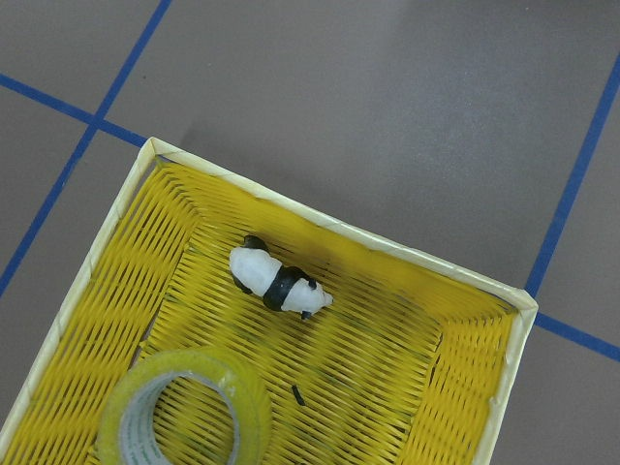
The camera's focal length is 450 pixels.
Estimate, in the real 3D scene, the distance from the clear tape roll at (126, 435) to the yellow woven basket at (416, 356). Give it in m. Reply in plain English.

Approximately 0.218 meters.

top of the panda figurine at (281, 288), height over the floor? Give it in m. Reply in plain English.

Its top is 0.050 meters up.

